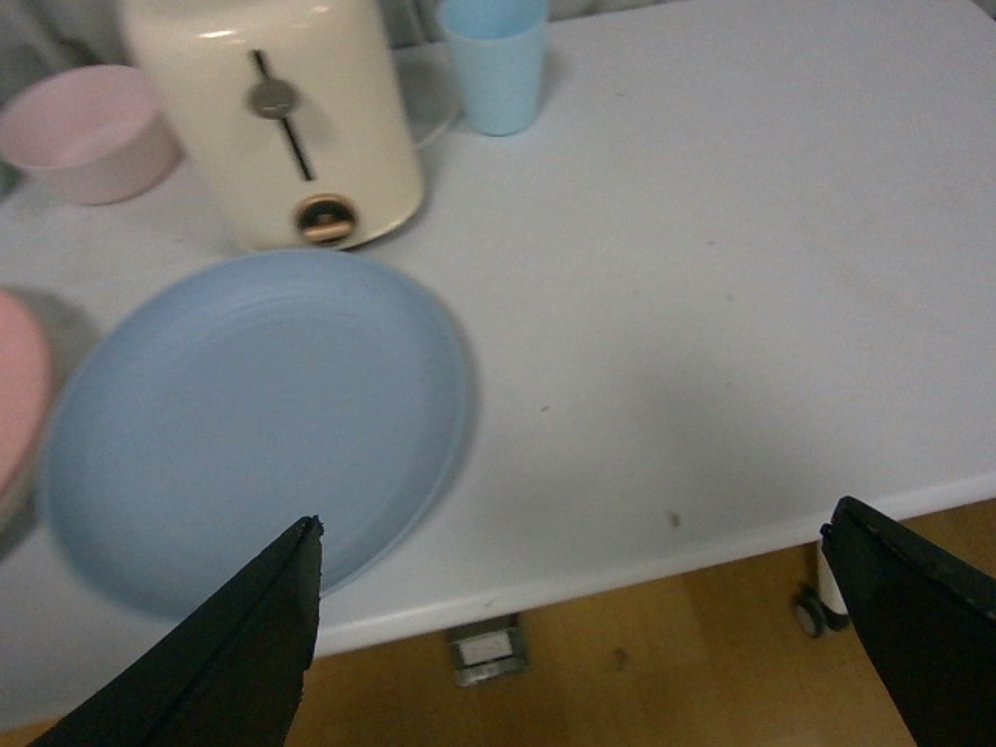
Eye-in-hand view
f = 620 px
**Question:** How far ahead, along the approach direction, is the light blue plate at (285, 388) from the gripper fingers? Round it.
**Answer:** 24 centimeters

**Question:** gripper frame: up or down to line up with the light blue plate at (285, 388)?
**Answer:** Down

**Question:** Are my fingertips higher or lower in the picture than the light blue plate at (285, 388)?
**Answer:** Lower

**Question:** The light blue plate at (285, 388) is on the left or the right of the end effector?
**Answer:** Left

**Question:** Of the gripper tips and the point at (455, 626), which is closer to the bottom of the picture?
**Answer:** The point at (455, 626)

